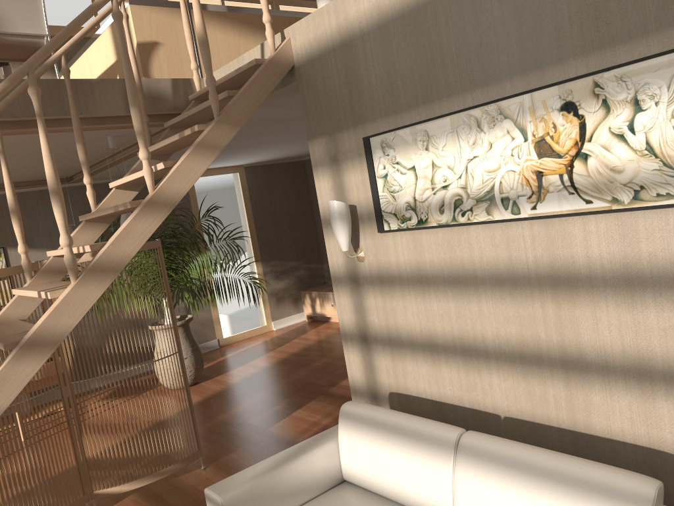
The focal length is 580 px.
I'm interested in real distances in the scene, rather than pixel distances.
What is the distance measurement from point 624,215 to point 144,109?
2887 millimetres

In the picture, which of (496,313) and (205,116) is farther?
(205,116)

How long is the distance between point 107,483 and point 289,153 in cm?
468

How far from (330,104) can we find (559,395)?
1.82 m

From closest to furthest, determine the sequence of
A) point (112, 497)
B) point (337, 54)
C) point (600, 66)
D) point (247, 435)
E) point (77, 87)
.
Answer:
point (600, 66)
point (337, 54)
point (77, 87)
point (112, 497)
point (247, 435)

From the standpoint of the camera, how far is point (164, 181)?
2787 millimetres

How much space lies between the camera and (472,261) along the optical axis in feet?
8.45

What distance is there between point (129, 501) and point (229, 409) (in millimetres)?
1549

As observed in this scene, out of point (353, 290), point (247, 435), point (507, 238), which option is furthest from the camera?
point (247, 435)

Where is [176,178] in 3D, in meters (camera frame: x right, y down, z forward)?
(-0.78, -0.36, 2.83)

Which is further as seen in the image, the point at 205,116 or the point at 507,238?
the point at 205,116

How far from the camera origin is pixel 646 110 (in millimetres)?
1895

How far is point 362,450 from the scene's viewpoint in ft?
8.68

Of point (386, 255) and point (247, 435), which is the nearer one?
point (386, 255)

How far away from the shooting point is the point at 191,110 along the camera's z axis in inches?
135

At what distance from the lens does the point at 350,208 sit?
10.3 feet

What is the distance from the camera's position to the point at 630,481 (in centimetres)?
176

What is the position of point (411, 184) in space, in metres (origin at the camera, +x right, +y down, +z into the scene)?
(0.35, -0.32, 2.75)

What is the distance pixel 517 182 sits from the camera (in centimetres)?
232

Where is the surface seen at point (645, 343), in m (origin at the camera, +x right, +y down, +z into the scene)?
(1.09, 0.32, 2.06)

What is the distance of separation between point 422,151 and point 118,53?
12.0 ft

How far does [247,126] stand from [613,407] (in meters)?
3.42

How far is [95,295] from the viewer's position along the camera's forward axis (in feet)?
8.44
